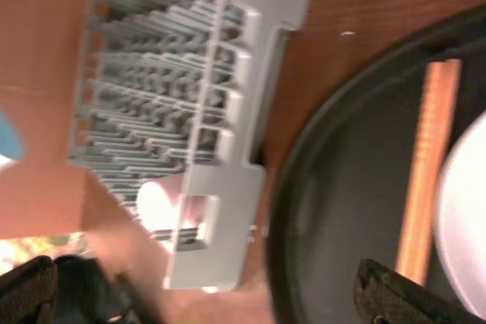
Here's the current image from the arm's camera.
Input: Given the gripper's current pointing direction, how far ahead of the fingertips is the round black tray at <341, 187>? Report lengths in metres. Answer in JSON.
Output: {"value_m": 0.178}
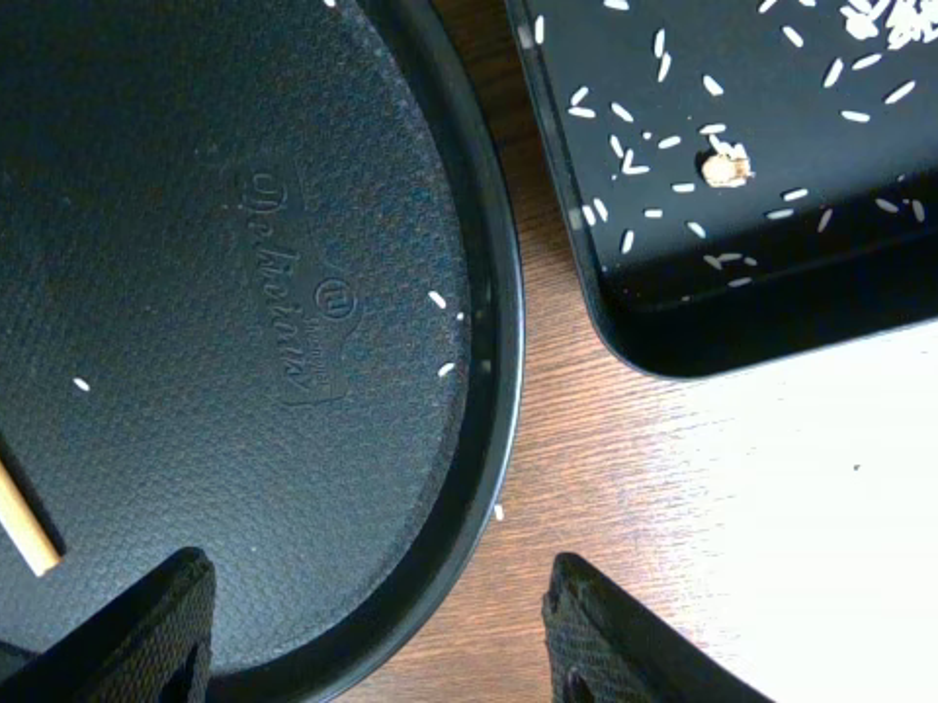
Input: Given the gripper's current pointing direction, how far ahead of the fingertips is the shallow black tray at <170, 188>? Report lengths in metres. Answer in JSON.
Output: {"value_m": 0.143}
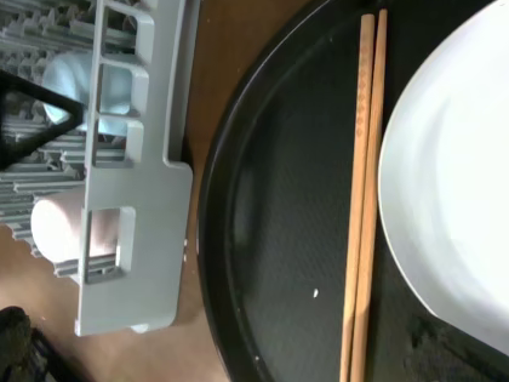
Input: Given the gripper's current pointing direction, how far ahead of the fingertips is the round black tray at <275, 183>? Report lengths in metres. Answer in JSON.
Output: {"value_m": 0.198}
